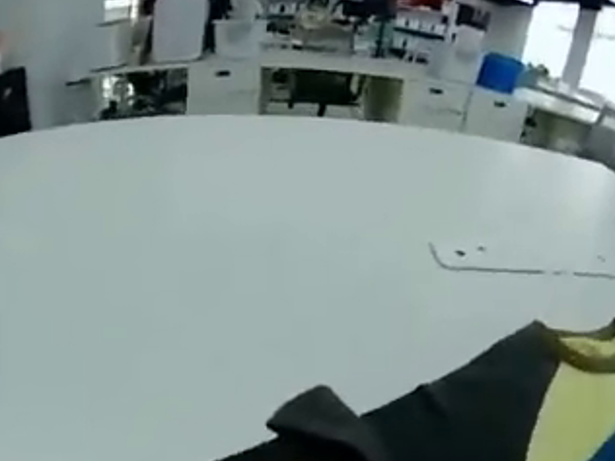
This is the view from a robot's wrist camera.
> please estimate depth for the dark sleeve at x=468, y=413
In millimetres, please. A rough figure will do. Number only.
243
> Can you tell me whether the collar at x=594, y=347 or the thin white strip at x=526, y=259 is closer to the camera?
collar
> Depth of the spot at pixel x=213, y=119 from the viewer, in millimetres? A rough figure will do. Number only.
892
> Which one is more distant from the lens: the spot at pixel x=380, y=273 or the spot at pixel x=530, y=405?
spot at pixel x=380, y=273
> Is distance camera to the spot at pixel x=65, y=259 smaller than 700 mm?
yep
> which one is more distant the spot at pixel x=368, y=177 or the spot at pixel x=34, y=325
spot at pixel x=368, y=177
